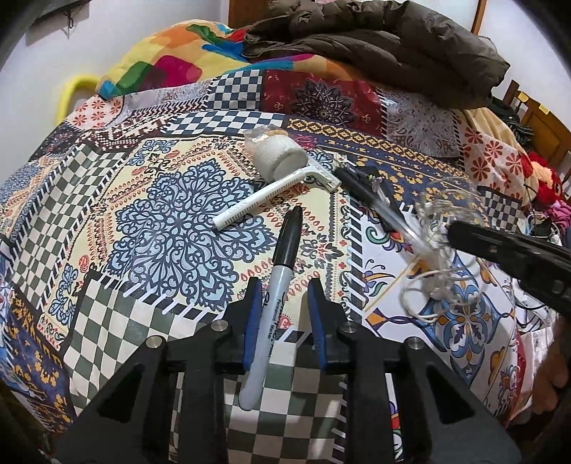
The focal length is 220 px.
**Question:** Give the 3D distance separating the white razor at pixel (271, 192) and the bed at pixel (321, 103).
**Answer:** 23.6 cm.

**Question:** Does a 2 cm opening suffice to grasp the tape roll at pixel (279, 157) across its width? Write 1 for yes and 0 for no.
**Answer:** 0

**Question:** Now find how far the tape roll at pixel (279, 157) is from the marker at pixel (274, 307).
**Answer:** 9.7 cm.

